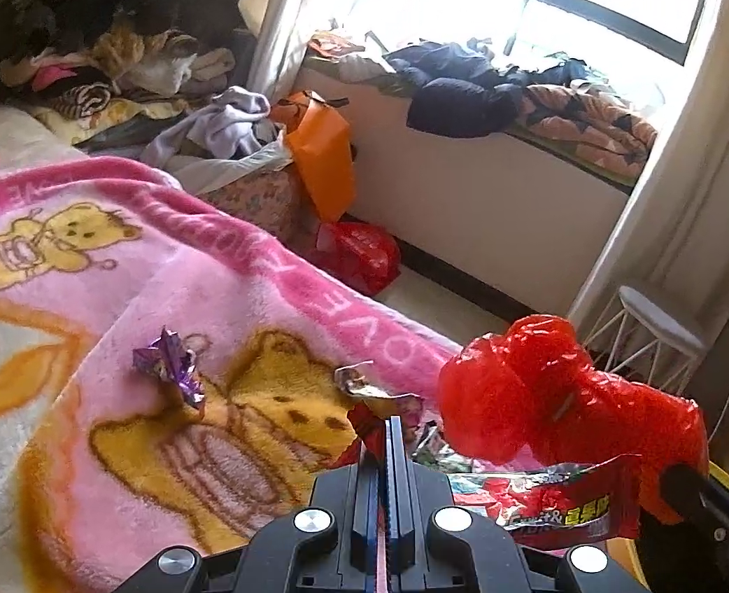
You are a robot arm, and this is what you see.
[request] How far away does the pink bear blanket at 25,323 sit from the point where this was shot? Answer in cm.
[reply] 28.6 cm
[request] what depth is the red snack packet at 567,505 at
Answer in cm.
[reply] 10.4 cm
[request] which is deeper the purple foil wrapper at 172,365 or the surface at 222,272
[reply] the surface at 222,272
[request] What's the camera depth reading for the surface at 186,514? Answer in cm.
[reply] 20.5 cm
[request] Taking 200 cm as the threshold, is the surface at 340,127 beyond it from the camera? Answer yes or no.
[reply] no
